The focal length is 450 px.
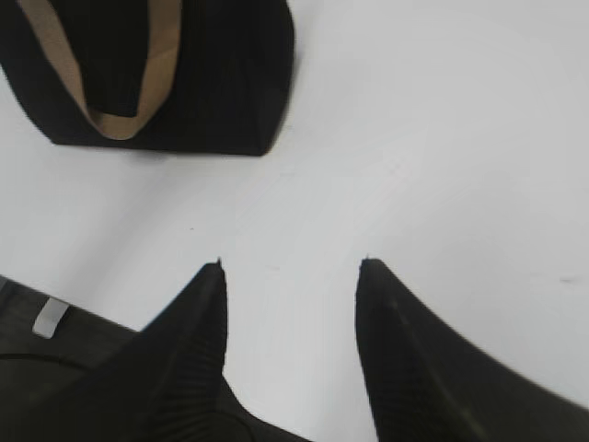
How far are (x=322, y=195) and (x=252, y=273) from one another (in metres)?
0.098

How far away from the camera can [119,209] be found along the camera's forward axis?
44.0cm

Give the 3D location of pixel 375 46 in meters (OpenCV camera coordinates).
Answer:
(0.088, -0.177, 0.509)

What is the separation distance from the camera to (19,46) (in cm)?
40.1

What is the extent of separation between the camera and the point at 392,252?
386mm

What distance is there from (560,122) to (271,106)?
0.275 meters

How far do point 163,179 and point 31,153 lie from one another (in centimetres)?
15.7

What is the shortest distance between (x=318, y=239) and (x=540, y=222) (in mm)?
188

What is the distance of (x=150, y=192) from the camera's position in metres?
0.445

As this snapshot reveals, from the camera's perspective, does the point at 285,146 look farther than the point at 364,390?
Yes

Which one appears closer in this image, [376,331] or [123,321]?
[376,331]

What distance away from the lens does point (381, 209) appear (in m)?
0.408

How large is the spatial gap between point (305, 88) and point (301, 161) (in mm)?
95

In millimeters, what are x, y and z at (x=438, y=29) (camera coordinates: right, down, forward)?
(159, -196, 511)

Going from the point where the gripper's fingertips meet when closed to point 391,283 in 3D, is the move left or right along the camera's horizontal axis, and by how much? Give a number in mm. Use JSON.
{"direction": "right", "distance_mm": 23}

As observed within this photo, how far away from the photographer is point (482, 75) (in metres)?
0.472

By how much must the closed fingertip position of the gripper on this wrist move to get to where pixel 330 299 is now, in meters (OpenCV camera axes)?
(0.029, 0.053, 0.251)

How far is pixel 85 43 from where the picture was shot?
385mm

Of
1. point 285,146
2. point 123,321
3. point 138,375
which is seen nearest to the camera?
point 138,375

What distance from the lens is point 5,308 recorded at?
53.36 inches

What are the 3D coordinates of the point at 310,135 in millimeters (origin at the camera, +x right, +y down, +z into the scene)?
(14, -70, 459)

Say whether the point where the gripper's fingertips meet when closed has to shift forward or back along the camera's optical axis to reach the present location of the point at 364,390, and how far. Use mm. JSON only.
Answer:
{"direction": "forward", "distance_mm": 215}

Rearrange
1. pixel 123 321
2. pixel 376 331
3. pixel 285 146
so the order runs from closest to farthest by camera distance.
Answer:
1. pixel 376 331
2. pixel 123 321
3. pixel 285 146

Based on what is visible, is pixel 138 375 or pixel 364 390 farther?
pixel 364 390

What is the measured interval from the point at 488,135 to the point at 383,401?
1.283ft

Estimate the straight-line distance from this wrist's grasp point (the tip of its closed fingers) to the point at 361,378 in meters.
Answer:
0.248

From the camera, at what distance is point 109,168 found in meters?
0.465
